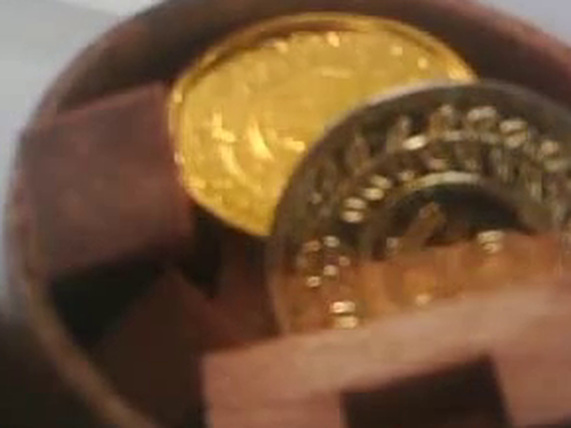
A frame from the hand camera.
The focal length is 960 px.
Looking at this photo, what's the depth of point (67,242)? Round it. approx. 3 in
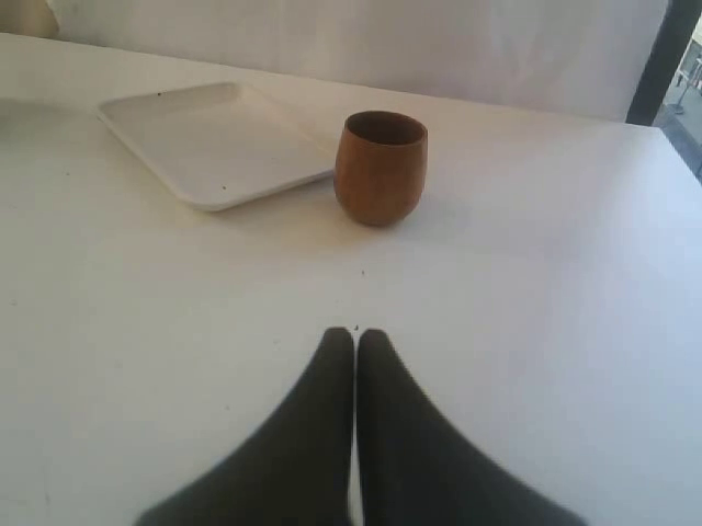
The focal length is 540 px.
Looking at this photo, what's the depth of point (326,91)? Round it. approx. 27 in
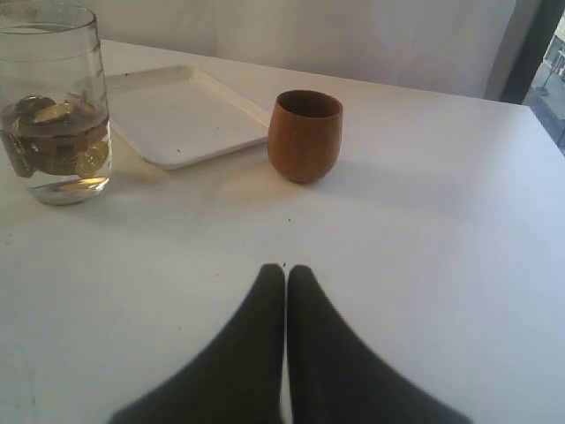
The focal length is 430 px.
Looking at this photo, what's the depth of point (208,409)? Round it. approx. 2 in
